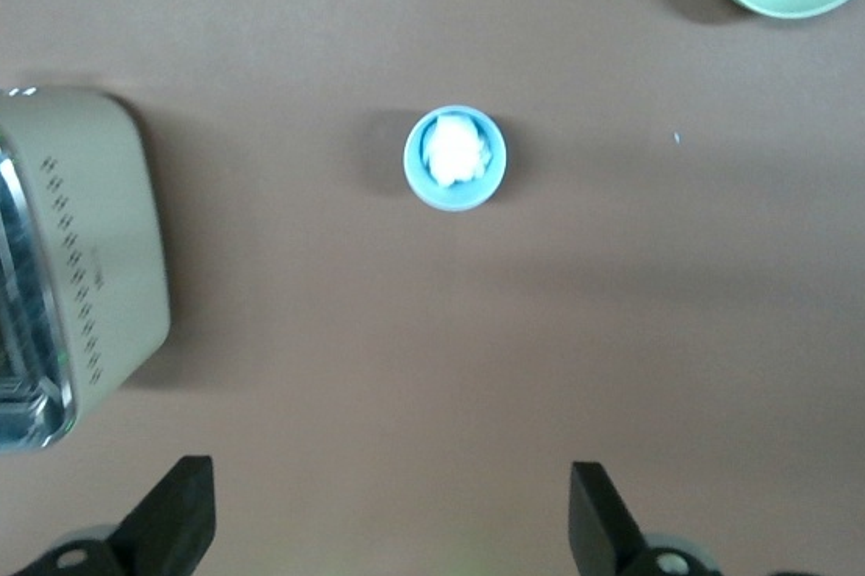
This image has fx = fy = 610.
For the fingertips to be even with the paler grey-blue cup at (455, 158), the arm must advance 34.8 cm.
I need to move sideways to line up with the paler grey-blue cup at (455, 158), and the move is 2.9 cm to the right.
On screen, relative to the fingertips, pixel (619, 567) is lower.
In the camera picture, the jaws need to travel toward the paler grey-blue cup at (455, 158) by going up.
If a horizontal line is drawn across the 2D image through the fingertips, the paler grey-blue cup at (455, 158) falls above it.
